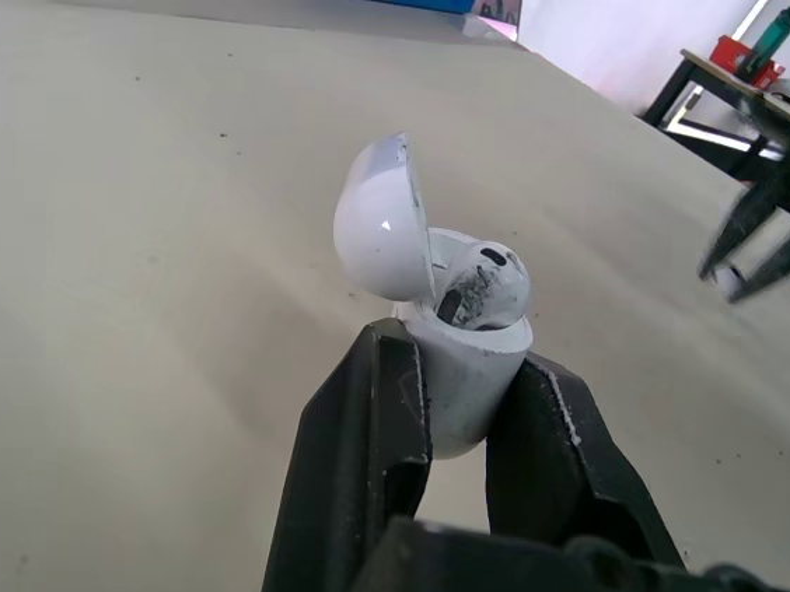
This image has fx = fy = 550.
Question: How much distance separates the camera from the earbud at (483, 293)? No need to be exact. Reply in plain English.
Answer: Depth: 8 centimetres.

